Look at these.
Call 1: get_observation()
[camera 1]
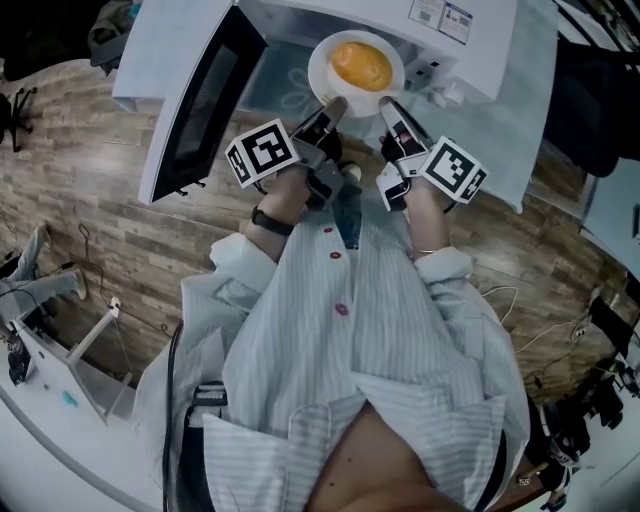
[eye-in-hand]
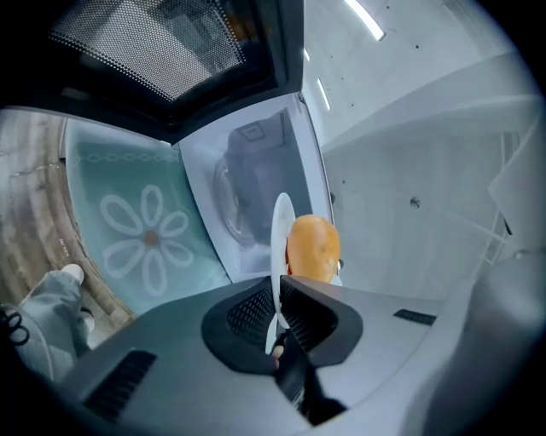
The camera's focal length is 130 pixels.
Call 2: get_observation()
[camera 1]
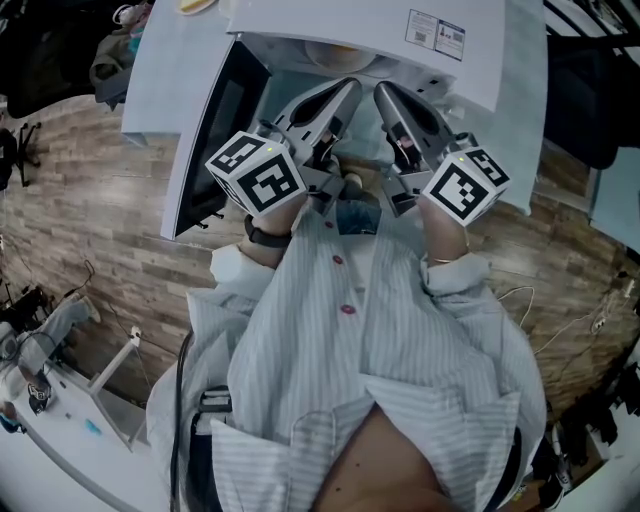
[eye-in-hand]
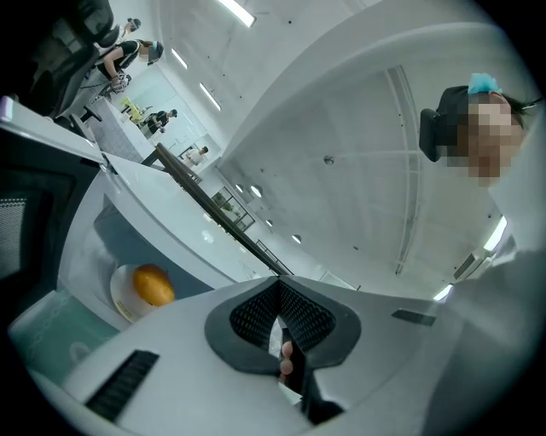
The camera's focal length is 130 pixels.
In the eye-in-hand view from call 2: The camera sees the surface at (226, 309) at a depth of 5.9 cm.
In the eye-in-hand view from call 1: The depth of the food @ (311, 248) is 13.4 cm.
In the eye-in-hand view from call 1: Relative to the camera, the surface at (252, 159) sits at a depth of 45.0 cm.
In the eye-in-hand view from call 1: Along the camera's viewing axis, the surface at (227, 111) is 16.0 cm out.
